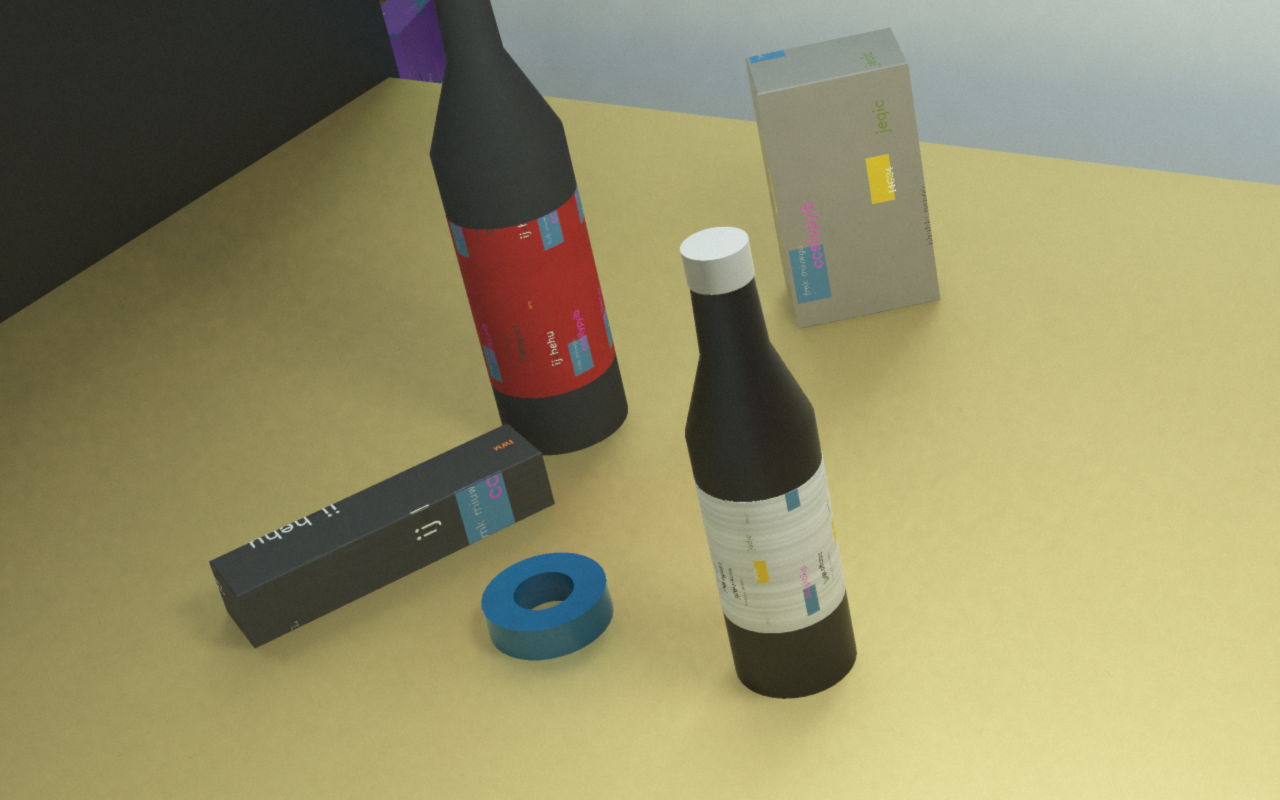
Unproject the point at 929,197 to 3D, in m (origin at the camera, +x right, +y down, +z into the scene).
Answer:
(0.195, -0.136, 1.418)

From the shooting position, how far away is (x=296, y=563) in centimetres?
112.0

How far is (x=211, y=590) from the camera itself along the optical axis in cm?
118.0

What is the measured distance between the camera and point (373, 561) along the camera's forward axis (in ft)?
3.740

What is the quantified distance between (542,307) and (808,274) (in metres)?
0.188

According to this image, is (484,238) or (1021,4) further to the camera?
(1021,4)

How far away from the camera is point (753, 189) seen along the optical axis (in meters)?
1.480

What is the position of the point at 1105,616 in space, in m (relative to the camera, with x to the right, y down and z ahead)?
(0.223, 0.104, 1.011)

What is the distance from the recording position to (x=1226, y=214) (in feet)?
4.331

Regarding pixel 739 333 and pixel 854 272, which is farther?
pixel 854 272

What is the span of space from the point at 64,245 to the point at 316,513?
1.668ft

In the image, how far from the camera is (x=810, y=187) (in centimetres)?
125.3

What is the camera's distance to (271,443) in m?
1.307

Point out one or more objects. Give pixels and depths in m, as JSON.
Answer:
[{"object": "bottle", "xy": [761, 485], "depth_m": 0.941}]

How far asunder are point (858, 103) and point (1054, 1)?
0.330 meters

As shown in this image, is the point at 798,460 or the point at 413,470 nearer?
the point at 798,460

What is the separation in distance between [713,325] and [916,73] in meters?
0.735

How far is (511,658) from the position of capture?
107.3 cm
